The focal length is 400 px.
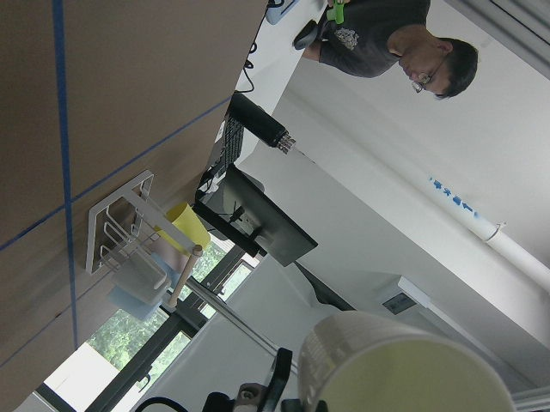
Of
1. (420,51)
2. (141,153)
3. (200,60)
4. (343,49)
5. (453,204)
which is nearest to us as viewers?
(200,60)

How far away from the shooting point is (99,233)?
2.333 ft

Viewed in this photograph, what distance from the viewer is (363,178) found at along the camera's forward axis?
2.550 metres

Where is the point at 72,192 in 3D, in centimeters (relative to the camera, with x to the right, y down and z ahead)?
(-27.9, -2.1, 55.0)

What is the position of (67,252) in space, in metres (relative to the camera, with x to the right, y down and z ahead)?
(-0.346, 0.075, 0.664)

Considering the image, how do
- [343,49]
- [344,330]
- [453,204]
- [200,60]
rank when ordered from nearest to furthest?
[344,330], [200,60], [343,49], [453,204]

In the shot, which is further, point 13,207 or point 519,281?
point 519,281

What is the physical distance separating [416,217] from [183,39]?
2.264 metres

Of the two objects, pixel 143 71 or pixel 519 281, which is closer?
pixel 143 71

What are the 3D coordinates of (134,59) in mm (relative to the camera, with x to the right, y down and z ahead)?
(-164, -173, 465)

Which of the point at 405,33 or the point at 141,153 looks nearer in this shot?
the point at 141,153

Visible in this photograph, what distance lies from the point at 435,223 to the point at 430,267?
288 millimetres

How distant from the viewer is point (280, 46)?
1188 mm

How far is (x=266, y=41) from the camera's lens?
3.495ft

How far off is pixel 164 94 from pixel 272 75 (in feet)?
2.637

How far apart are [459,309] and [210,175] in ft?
6.672

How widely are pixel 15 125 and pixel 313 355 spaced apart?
34.9 cm

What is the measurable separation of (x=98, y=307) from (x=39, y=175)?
68.9 cm

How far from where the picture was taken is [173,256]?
75.1 centimetres

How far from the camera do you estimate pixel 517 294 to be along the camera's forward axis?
2.485m

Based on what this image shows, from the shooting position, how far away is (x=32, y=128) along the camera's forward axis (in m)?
0.400

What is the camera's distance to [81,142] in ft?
1.601

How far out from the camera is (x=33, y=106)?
382 mm
